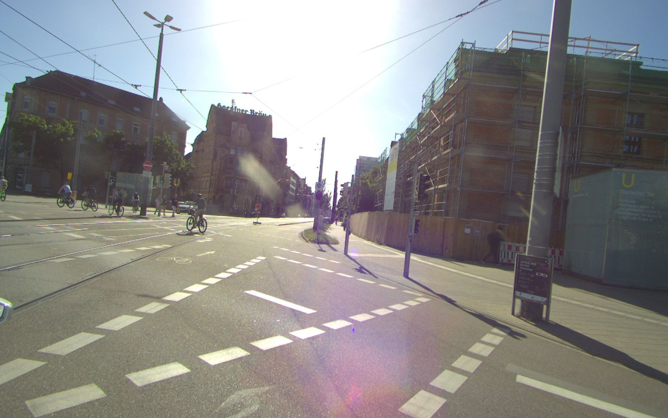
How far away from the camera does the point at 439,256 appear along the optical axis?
17618 millimetres

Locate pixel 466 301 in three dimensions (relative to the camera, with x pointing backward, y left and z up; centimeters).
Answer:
(-812, -309, -189)

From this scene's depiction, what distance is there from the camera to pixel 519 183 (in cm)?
2159

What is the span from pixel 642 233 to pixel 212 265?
1473cm

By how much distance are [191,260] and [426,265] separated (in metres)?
8.95

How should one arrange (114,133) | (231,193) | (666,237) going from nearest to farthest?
(666,237)
(114,133)
(231,193)

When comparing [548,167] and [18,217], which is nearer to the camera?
[548,167]

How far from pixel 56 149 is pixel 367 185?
47902 mm

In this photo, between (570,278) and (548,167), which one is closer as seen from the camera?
(548,167)

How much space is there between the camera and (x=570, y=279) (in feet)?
43.2

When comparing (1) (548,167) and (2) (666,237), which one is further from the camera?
(2) (666,237)

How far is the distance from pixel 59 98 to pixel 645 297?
71682 mm

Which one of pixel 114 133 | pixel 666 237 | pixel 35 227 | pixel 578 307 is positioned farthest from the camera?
pixel 114 133

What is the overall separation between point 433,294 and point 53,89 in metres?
68.1

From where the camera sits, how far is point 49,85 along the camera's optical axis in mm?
53840

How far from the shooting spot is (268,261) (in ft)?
33.9

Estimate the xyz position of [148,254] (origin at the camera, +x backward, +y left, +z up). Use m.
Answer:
(-8.71, 4.76, -0.88)

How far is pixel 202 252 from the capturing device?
10.2m

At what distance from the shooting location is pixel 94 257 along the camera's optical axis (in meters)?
7.46

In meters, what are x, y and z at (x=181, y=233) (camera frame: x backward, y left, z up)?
(-15.43, 6.93, -0.65)

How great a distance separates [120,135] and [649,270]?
62.1m

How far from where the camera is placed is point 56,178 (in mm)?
54598

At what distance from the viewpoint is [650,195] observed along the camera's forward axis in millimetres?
12406
